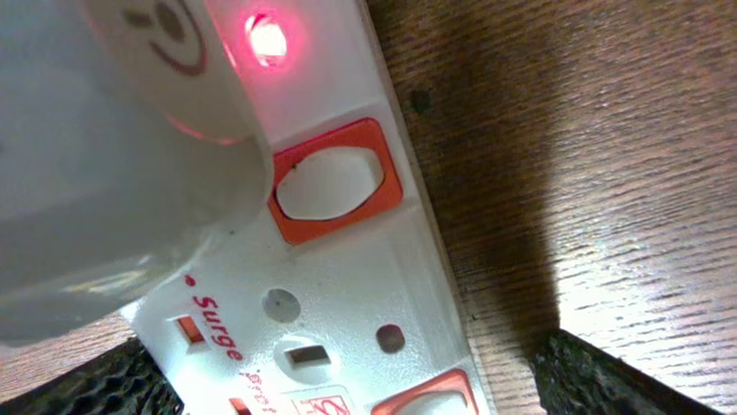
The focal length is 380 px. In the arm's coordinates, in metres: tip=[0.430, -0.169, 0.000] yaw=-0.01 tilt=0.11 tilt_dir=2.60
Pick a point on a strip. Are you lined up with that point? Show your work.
Strip: at (380, 397)
Spot straight below the gripper: (364, 343)
Gap right in the image ≈ 0.006 m
Gap up in the image ≈ 0.003 m
Image right, in the arm's axes = (cos(yaw), sin(yaw)) = (cos(-0.01), sin(-0.01)) = (1.000, -0.010)
Image up, in the arm's axes = (-sin(yaw), cos(yaw)) = (0.010, 1.000)
Move = gap right × image right + gap up × image up = 0.006 × (1.000, -0.010) + 0.003 × (0.010, 1.000) = (0.006, 0.003) m
Goal = tip + move = (0.430, -0.169) + (0.006, 0.003) = (0.436, -0.166) m
Distance to move = √(0.006² + 0.003²) = 0.007 m
Lined up (within 0.02 m)? 0.007 < 0.02, so yes
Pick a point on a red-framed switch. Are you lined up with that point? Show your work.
Red-framed switch: at (334, 183)
Spot straight below the gripper: (364, 343)
Gap right in the image ≈ -0.002 m
Gap up in the image ≈ 0.048 m
Image right, in the arm's axes = (cos(yaw), sin(yaw)) = (cos(-0.01), sin(-0.01)) = (1.000, -0.010)
Image up, in the arm's axes = (-sin(yaw), cos(yaw)) = (0.010, 1.000)
Move = gap right × image right + gap up × image up = -0.002 × (1.000, -0.010) + 0.048 × (0.010, 1.000) = (-0.002, 0.048) m
Goal = tip + move = (0.430, -0.169) + (-0.002, 0.048) = (0.428, -0.121) m
Distance to move = √((-0.002)² + 0.048²) = 0.048 m
Lined up (within 0.02 m)? 0.048 ≥ 0.02, so no
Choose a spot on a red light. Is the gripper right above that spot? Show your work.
Red light: at (267, 37)
Spot straight below the gripper: (364, 343)
Gap right in the image ≈ -0.013 m
Gap up in the image ≈ 0.070 m
Image right, in the arm's axes = (cos(yaw), sin(yaw)) = (cos(-0.01), sin(-0.01)) = (1.000, -0.010)
Image up, in the arm's axes = (-sin(yaw), cos(yaw)) = (0.010, 1.000)
Move = gap right × image right + gap up × image up = -0.013 × (1.000, -0.010) + 0.070 × (0.010, 1.000) = (-0.012, 0.070) m
Goal = tip + move = (0.430, -0.169) + (-0.012, 0.070) = (0.418, -0.099) m
Distance to move = √((-0.012)² + 0.070²) = 0.071 m
Lined up (within 0.02 m)? 0.071 ≥ 0.02, so no
